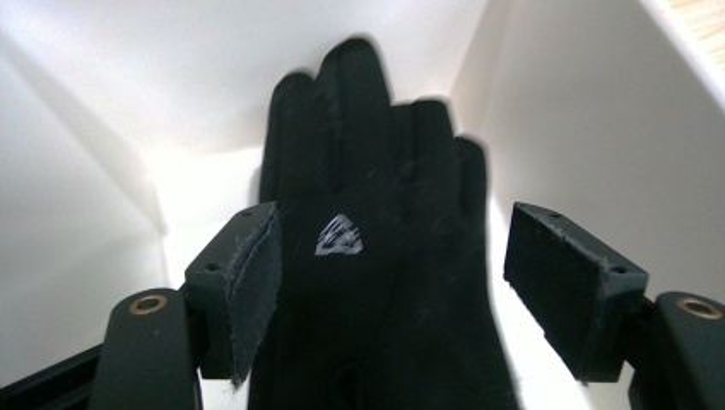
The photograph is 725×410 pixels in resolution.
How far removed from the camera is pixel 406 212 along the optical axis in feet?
0.66

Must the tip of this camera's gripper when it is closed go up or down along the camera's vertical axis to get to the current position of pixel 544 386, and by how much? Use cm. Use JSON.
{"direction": "down", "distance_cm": 9.5}

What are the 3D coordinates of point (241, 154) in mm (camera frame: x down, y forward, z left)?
(-34, 246, 80)

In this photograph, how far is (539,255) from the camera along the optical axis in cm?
8.9

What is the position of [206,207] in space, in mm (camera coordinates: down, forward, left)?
(1, 235, 99)

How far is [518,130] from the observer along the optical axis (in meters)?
0.22

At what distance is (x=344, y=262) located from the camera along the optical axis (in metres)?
0.19

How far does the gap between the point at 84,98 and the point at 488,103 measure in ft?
0.73

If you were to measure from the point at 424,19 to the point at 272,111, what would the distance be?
0.332ft

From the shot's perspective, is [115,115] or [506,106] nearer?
[115,115]

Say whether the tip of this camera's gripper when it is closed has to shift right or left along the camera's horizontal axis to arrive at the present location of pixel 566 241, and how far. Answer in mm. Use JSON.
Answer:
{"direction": "right", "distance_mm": 34}

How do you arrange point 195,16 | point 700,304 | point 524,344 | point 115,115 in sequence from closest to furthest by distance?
point 700,304, point 195,16, point 115,115, point 524,344

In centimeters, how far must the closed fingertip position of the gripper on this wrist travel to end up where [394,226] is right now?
8.4

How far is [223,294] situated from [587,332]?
0.07m

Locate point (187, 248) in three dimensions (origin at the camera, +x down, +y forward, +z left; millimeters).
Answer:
(27, 226, 107)

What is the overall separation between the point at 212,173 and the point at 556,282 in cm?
21.6

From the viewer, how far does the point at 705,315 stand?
6.3 cm

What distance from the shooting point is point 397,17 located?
0.20 meters

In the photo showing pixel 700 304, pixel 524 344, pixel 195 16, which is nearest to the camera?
pixel 700 304

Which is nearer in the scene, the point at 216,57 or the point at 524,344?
the point at 216,57

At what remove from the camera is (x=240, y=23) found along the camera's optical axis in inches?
6.77

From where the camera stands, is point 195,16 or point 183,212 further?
point 183,212

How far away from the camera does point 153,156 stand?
22.8 cm

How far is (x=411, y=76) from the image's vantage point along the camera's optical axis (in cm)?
24.2

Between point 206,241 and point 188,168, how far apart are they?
0.05m

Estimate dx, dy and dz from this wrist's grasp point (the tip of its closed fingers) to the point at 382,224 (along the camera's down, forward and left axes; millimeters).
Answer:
(3, 84, -1)

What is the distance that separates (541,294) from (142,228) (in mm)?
211
